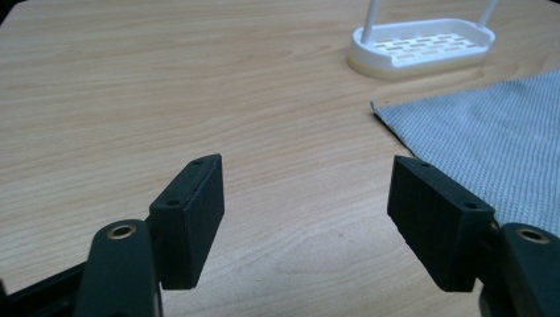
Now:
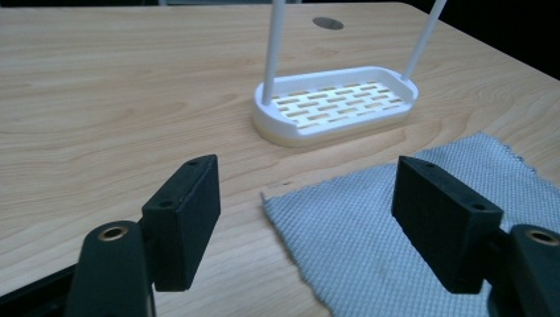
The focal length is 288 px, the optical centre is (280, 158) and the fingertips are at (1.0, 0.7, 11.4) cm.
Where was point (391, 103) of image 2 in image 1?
[468, 48]
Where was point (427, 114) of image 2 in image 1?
[502, 58]
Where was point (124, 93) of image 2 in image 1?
[242, 44]
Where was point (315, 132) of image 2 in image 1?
[405, 65]
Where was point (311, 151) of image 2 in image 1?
[401, 82]
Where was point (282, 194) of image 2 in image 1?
[385, 106]
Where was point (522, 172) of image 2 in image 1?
out of view
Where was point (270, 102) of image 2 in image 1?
[367, 41]
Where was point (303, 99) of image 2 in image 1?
[389, 45]
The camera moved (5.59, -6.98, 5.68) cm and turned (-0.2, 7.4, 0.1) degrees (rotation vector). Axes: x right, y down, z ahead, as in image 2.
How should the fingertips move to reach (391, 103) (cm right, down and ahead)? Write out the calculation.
Match in image 1: (468, 48)
Lens distortion: small
With the camera's turn undone = (468, 48) rotated by (0.2, -7.4, -0.1) degrees = (419, 54)
Parallax in y = 54 − 103 = -49 px
Pixels from centre = 54 − 158 = -104 px
Depth = (focal length × move down − pixels from centre × move ahead) / parallax = (288 × (-6.98) − (-104) × 5.68) / (-49) = (-2010.24 − (-590.72)) / (-49) = -1419.52 / (-49) = 29.0 cm
Right of the camera = (x − centre x) × depth / focal length = (391 − 280) × 29.0 / 288 = 11.2 cm
Down from the camera = (y − centre y) × depth / focal length = (103 − 158) × 29.0 / 288 = -5.5 cm
From the fingertips = (right, down, depth) − fingertips = (11.2, -5.5, 29.0) − (1.0, 0.7, 11.4) = (10.2, -6.2, 17.6) cm
Between the fingers? no
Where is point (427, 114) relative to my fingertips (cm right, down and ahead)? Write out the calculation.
Match in image 1: (502, 58)
Lens distortion: small
With the camera's turn undone = (502, 58) rotated by (0.2, -7.4, -0.1) degrees = (448, 65)
Parallax in y = 65 − 114 = -49 px
Pixels from centre = 65 − 158 = -93 px
Depth = (focal length × move down − pixels from centre × move ahead) / parallax = (288 × (-6.98) − (-93) × 5.68) / (-49) = (-2010.24 − (-528.24)) / (-49) = -1482 / (-49) = 30.2 cm
Right of the camera = (x − centre x) × depth / focal length = (427 − 280) × 30.2 / 288 = 15.4 cm
Down from the camera = (y − centre y) × depth / focal length = (114 − 158) × 30.2 / 288 = -4.6 cm
From the fingertips = (right, down, depth) − fingertips = (15.4, -4.6, 30.2) − (1.0, 0.7, 11.4) = (14.4, -5.3, 18.8) cm
Between the fingers? no
